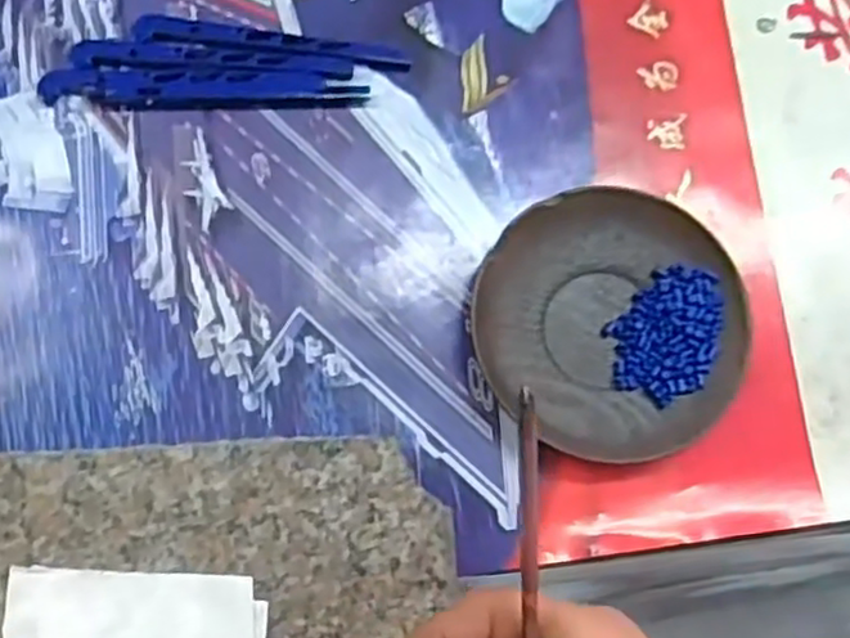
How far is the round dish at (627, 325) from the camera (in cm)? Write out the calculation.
Endpoints: (469, 325), (750, 325)
Real size ≈ 12.1 cm
Size in pixels = 750 − 469 = 281 px
Focal length ≈ 840 px
Distance from the camera = focal length × real size ÷ size in pixels = 840 × 12.1 ÷ 281 = 36.2 cm
